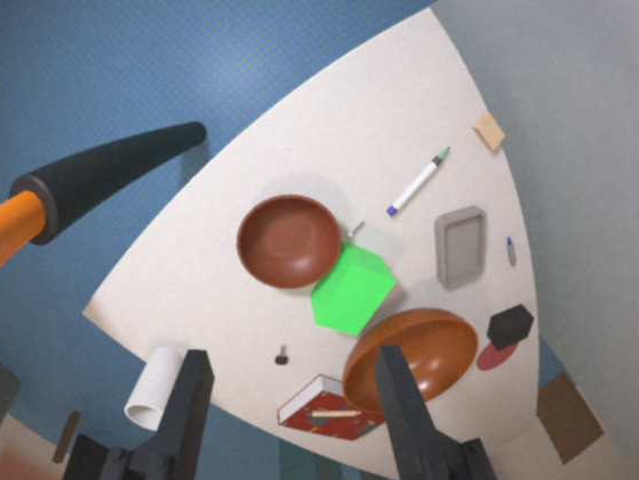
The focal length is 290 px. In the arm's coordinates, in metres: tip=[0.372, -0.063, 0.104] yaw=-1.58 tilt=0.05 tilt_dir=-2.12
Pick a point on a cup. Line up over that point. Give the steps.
Cup: at (154, 388)
Where the gripper would land: (282, 209)
Offset right in the picture ≈ -0.165 m
Offset up in the picture ≈ -0.184 m
Picture right, in the arm's axes = (cos(yaw), sin(yaw)) = (cos(-1.58), sin(-1.58)) = (-0.009, -1.000)
Picture up, in the arm's axes = (-sin(yaw), cos(yaw)) = (1.000, -0.009)
Move = offset right * picture right + offset up * picture up = -0.165 * (-0.009, -1.000) + (-0.184) * (1.000, -0.009) = (-0.183, 0.167) m
Goal = tip + move = (0.372, -0.063) + (-0.183, 0.167) = (0.189, 0.104) m
Distance to move = sqrt((-0.183)^2 + 0.167^2) = 0.248 m
Lined up to begin with (within 0.02 m)? 0.248 >= 0.02, so no
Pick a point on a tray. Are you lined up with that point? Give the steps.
Tray: at (461, 245)
Where the gripper would land: (282, 209)
Offset right in the picture ≈ 0.212 m
Offset up in the picture ≈ -0.046 m
Picture right, in the arm's axes = (cos(yaw), sin(yaw)) = (cos(-1.58), sin(-1.58)) = (-0.009, -1.000)
Picture up, in the arm's axes = (-sin(yaw), cos(yaw)) = (1.000, -0.009)
Move = offset right * picture right + offset up * picture up = 0.212 * (-0.009, -1.000) + (-0.046) * (1.000, -0.009) = (-0.048, -0.212) m
Goal = tip + move = (0.372, -0.063) + (-0.048, -0.212) = (0.324, -0.275) m
Distance to move = sqrt((-0.048)^2 + (-0.212)^2) = 0.217 m
Lined up (within 0.02 m)? 0.217 >= 0.02, so no
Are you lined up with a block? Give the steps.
Block: at (350, 290)
Where the gripper would land: (282, 209)
Offset right in the picture ≈ 0.063 m
Offset up in the picture ≈ -0.067 m
Picture right, in the arm's axes = (cos(yaw), sin(yaw)) = (cos(-1.58), sin(-1.58)) = (-0.009, -1.000)
Picture up, in the arm's axes = (-sin(yaw), cos(yaw)) = (1.000, -0.009)
Move = offset right * picture right + offset up * picture up = 0.063 * (-0.009, -1.000) + (-0.067) * (1.000, -0.009) = (-0.068, -0.062) m
Goal = tip + move = (0.372, -0.063) + (-0.068, -0.062) = (0.304, -0.125) m
Distance to move = sqrt((-0.068)^2 + (-0.062)^2) = 0.092 m
Lined up (within 0.02 m)? 0.092 >= 0.02, so no
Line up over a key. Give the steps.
Key: at (282, 356)
Where the gripper would land: (282, 209)
Offset right in the picture ≈ -0.008 m
Offset up in the picture ≈ -0.209 m
Picture right, in the arm's axes = (cos(yaw), sin(yaw)) = (cos(-1.58), sin(-1.58)) = (-0.009, -1.000)
Picture up, in the arm's axes = (-sin(yaw), cos(yaw)) = (1.000, -0.009)
Move = offset right * picture right + offset up * picture up = -0.008 * (-0.009, -1.000) + (-0.209) * (1.000, -0.009) = (-0.209, 0.010) m
Goal = tip + move = (0.372, -0.063) + (-0.209, 0.010) = (0.163, -0.053) m
Distance to move = sqrt((-0.209)^2 + 0.010^2) = 0.209 m
Lined up to begin with (within 0.02 m)? 0.209 >= 0.02, so no
